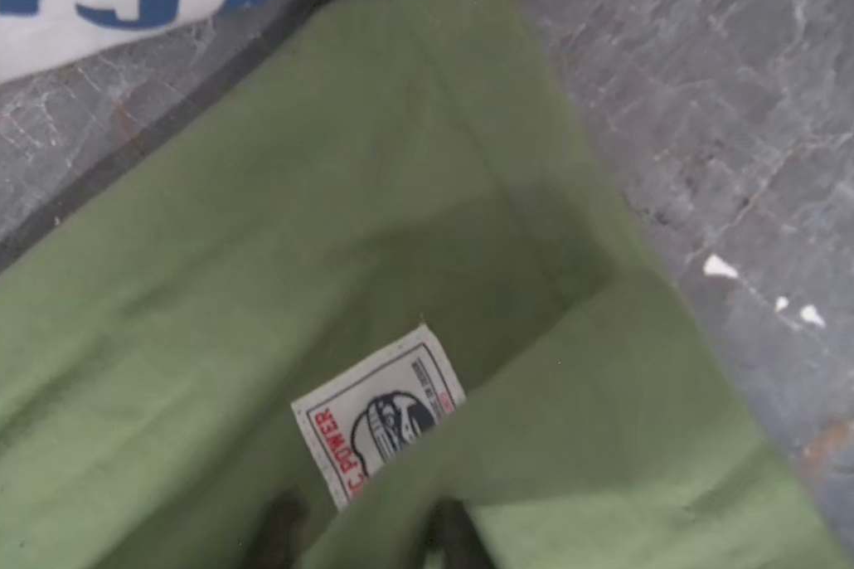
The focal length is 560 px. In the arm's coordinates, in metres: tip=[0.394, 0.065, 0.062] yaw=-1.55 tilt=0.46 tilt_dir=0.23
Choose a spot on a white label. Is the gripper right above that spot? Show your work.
White label: pixel (383, 406)
Spot straight below the gripper: (385, 419)
Gap right in the picture ≈ -0.001 m
Gap up in the picture ≈ 0.003 m
Picture right, in the arm's axes = (cos(yaw), sin(yaw)) = (cos(-1.55), sin(-1.55)) = (0.021, -1.000)
Picture up, in the arm's axes = (-sin(yaw), cos(yaw)) = (1.000, 0.021)
Move = gap right · picture right + gap up · picture up = -0.001 · (0.021, -1.000) + 0.003 · (1.000, 0.021) = (0.003, 0.001) m
Target = tip + move = (0.394, 0.065) + (0.003, 0.001) = (0.397, 0.066) m
Distance to move = √(0.003² + 0.001²) = 0.003 m
Lined up (within 0.02 m)? 0.003 < 0.02, so yes
